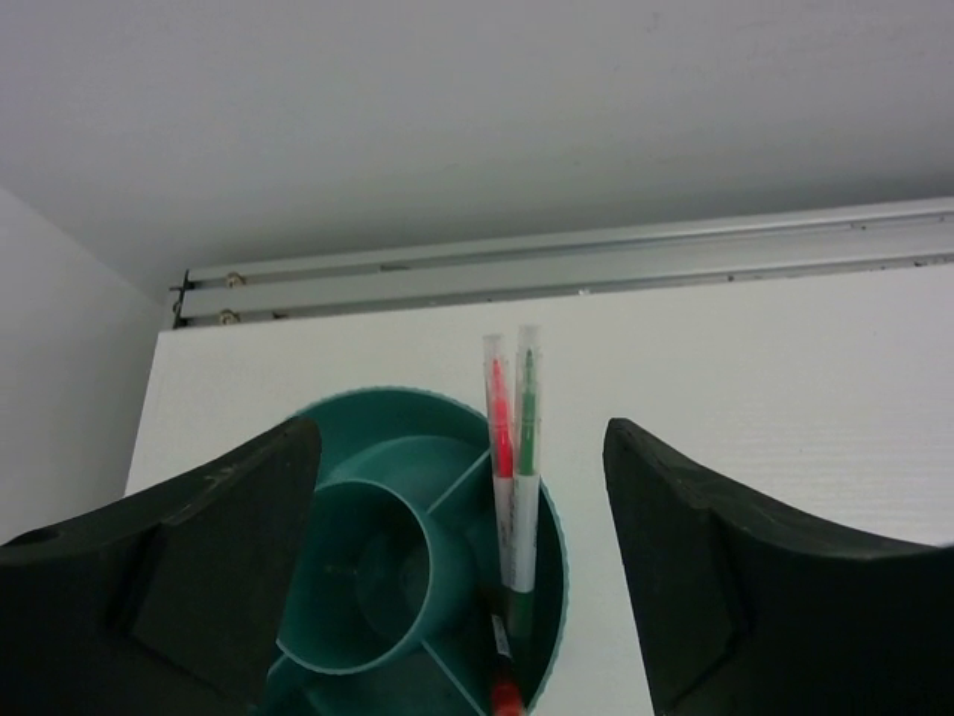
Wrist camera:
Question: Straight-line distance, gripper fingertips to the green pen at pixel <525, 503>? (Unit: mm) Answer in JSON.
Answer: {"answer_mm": 72}

